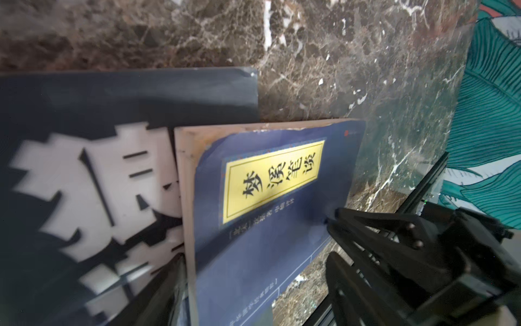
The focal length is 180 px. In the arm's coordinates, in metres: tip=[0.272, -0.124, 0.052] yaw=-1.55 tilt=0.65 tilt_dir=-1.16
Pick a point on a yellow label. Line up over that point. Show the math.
Yellow label: at (261, 177)
Where the gripper would land: (242, 251)
Offset right in the image ≈ 0.011 m
Offset up in the image ≈ 0.040 m
Image right, in the arm's axes = (cos(yaw), sin(yaw)) = (cos(-1.55), sin(-1.55)) = (0.021, -1.000)
Image up, in the arm's axes = (-sin(yaw), cos(yaw)) = (1.000, 0.021)
Move = offset right * image right + offset up * image up = 0.011 * (0.021, -1.000) + 0.040 * (1.000, 0.021) = (0.040, -0.010) m
Target = tip + move = (0.272, -0.124) + (0.040, -0.010) = (0.312, -0.134) m
Length of the move = sqrt(0.040^2 + (-0.010)^2) = 0.041 m
Lined up before moving (within 0.02 m)? 0.041 >= 0.02, so no
